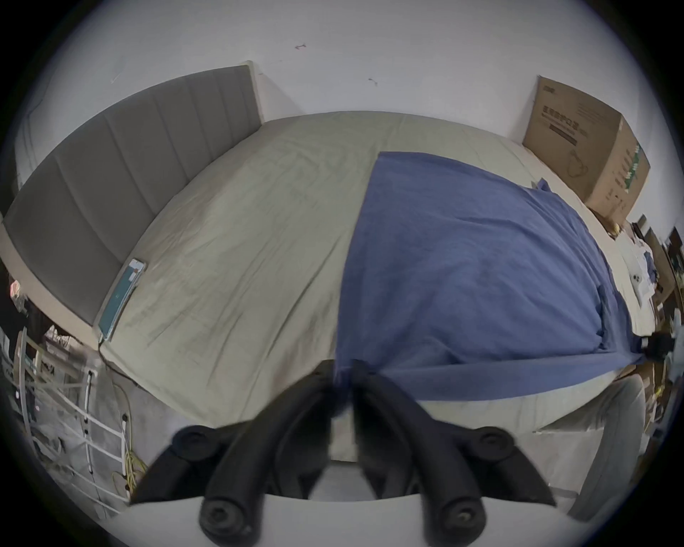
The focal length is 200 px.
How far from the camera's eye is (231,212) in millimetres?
320

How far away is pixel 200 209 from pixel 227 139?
0.49 metres

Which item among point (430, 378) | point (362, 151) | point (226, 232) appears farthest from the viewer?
point (362, 151)

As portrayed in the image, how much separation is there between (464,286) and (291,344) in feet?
0.63

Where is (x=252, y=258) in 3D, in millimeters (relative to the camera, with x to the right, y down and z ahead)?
(-119, -21, 251)

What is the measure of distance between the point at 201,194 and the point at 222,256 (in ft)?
0.88

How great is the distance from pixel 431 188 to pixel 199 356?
0.43m

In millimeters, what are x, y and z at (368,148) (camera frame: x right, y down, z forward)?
(65, -320, 448)

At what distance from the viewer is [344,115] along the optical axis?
72.8cm

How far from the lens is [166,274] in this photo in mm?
245

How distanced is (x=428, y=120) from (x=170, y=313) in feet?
3.60

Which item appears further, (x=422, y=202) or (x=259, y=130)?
(x=259, y=130)

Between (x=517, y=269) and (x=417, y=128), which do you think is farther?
(x=417, y=128)

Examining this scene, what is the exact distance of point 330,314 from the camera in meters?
0.20

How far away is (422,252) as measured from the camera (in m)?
0.24

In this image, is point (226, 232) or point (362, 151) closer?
point (226, 232)

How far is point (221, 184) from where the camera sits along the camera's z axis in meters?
0.40

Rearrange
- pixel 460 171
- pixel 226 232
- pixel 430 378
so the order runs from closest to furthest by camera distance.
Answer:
pixel 430 378
pixel 226 232
pixel 460 171

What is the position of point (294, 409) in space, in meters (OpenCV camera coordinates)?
(-0.017, 0.048, 0.061)

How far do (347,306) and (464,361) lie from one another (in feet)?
0.42

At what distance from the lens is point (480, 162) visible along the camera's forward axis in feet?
1.37

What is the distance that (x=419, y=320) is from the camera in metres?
0.18

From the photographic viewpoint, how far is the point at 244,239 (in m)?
0.27
